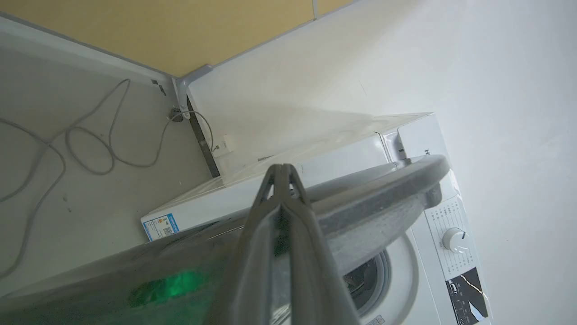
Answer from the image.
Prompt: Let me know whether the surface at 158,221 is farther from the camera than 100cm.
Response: No

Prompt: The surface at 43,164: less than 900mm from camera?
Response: Yes

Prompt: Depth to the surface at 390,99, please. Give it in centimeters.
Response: Looks like 93.4cm.

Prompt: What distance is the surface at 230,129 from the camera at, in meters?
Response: Maybe 1.129m.

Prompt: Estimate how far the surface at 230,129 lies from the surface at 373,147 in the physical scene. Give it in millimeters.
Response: About 789mm apart.

